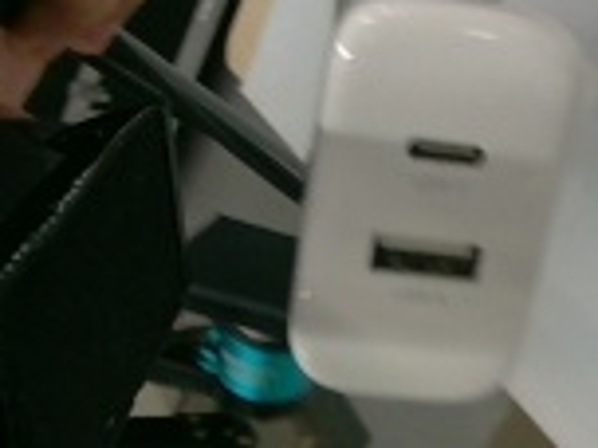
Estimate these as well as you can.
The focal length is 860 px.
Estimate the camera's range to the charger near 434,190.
3.6 inches.

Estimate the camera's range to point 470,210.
3.6 inches.

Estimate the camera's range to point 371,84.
3.4 inches.

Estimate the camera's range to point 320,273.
3.8 inches.

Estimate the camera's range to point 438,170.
3.5 inches.

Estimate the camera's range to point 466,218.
3.6 inches.

